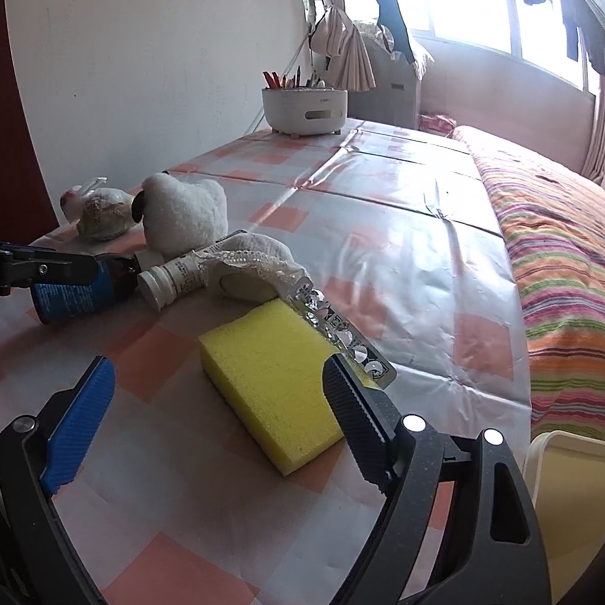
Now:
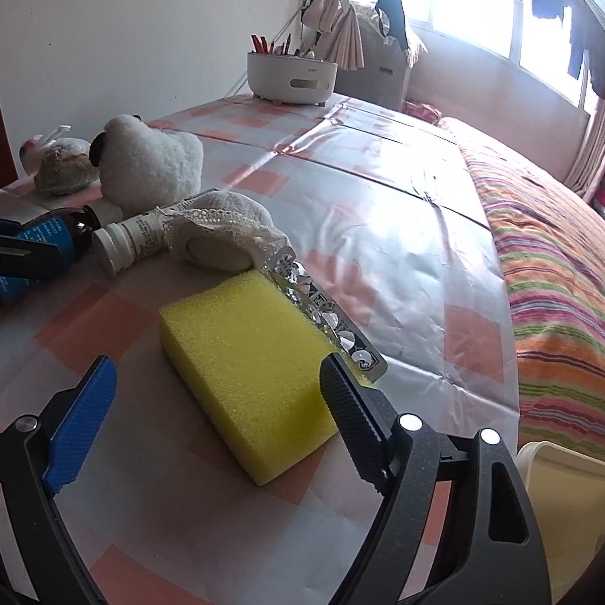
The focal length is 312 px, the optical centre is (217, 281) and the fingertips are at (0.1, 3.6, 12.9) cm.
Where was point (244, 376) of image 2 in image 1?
[268, 384]
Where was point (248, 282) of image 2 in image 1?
[271, 309]
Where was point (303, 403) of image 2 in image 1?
[319, 405]
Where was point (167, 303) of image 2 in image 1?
[205, 331]
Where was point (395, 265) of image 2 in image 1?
[407, 283]
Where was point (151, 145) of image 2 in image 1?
[187, 198]
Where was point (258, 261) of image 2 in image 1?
[281, 291]
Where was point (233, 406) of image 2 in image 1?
[259, 408]
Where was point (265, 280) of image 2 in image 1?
[286, 306]
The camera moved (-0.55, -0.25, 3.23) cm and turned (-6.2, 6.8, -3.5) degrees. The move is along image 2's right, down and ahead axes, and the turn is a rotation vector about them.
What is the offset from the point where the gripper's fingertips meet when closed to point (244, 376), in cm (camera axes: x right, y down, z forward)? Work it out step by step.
Match in image 1: (268, 384)
Lens distortion: too large to triangulate
Estimated depth ≈ 12.0 cm
Right of the camera ≈ 1.1 cm
Down from the camera ≈ 3.8 cm
From the fingertips = (right, down, depth) - fingertips = (1.1, 3.8, 12.0) - (0.1, 3.6, 12.9) = (1.0, 0.2, -0.9) cm
Is that point where the fingertips would close? yes
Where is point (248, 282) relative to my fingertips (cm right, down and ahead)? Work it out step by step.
Match in image 1: (271, 309)
Lens distortion: small
Corrected for the turn = (271, 309) rotated by (6.2, -6.8, 3.5) degrees = (233, 277)
Disparity in x = 233 - 248 = -15 px
Pixels from centre = 233 - 217 = 16 px
Depth = (focal length × move right - pixels from centre × move ahead) / disparity = (312 × (-0.55) - 16 × 3.23) / (-15) = (-171.6 - 51.68) / (-15) = -223.28 / (-15) = 14.9 cm
Right of the camera = (x - centre x) × depth / focal length = (248 - 217) × 14.9 / 312 = 1.5 cm
Down from the camera = (y - centre y) × depth / focal length = (282 - 281) × 14.9 / 312 = 0.0 cm
From the fingertips = (right, down, depth) - fingertips = (1.5, 0.0, 14.9) - (0.1, 3.6, 12.9) = (1.4, -3.6, 2.0) cm
Is that point where the fingertips would close? no
